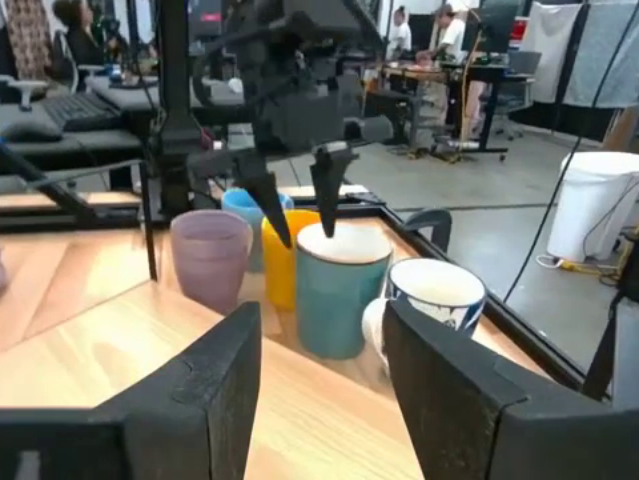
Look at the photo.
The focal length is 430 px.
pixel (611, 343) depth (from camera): 24.1 centimetres
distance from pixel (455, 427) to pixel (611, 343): 21.6 centimetres
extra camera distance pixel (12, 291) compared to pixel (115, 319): 10.0 centimetres
